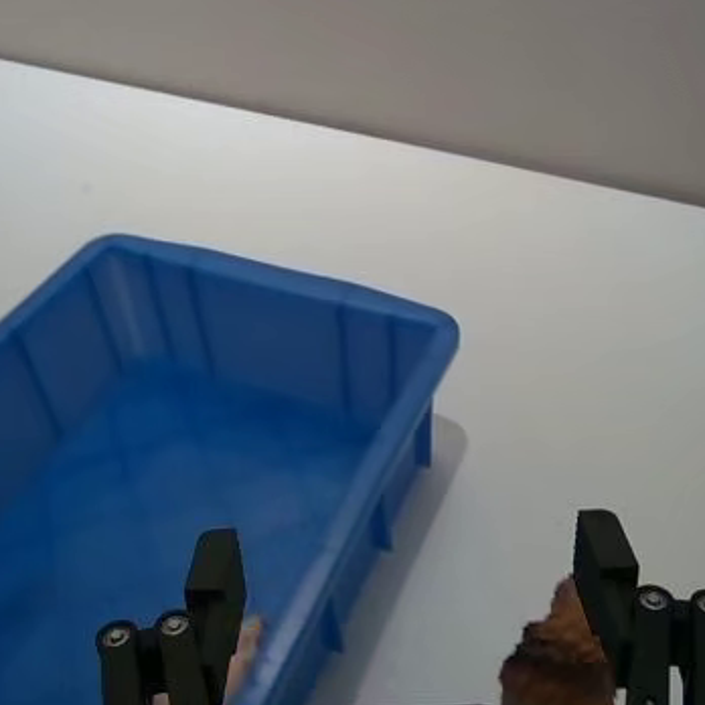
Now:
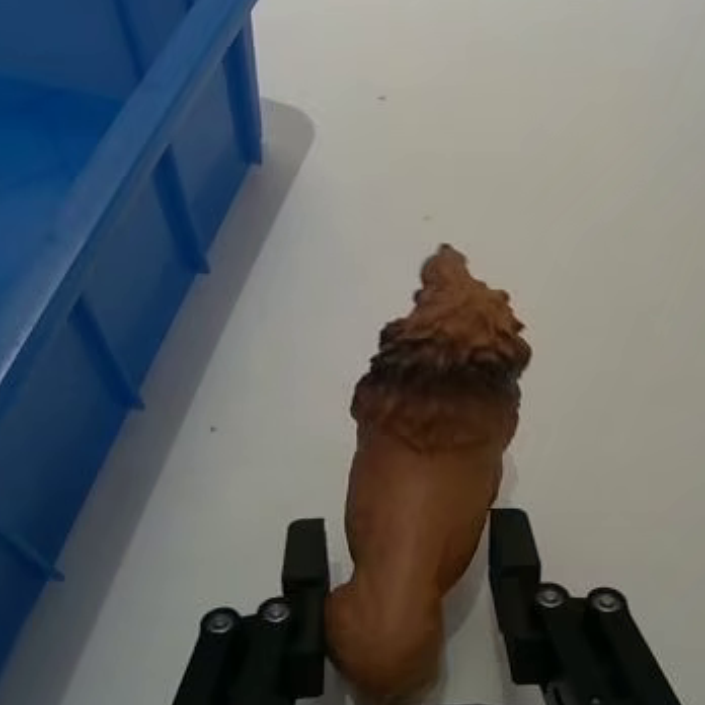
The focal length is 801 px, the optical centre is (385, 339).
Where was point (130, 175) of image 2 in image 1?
[368, 504]
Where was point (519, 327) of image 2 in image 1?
hidden
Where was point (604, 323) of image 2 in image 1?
hidden
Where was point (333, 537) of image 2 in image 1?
out of view
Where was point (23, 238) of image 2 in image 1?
[260, 511]
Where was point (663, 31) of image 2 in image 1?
out of view
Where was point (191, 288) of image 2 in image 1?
[377, 559]
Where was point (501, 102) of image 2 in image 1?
[609, 425]
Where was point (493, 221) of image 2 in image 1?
hidden
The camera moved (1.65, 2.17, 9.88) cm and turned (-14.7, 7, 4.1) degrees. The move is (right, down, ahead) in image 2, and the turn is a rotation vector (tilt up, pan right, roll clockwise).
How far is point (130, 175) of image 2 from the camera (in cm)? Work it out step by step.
Same point in image 1: (368, 504)
Lens distortion: small
With the camera's turn undone = (368, 504) rotated by (14.7, -7, -4.1) degrees = (275, 301)
Parallax in x = 275 - 130 = 145 px
Pixels from centre = 275 - 385 = -110 px
Depth = (focal length · move right - pixels from centre · move ahead) / parallax = (801 · 1.65 - (-110) · 9.88) / 145 = (1321.65 - (-1086.8)) / 145 = 2408.45 / 145 = 16.6 cm
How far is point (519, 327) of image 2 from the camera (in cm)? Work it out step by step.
Same point in image 1: hidden, so can't triangulate
Depth by eye ≈ 16.2 cm
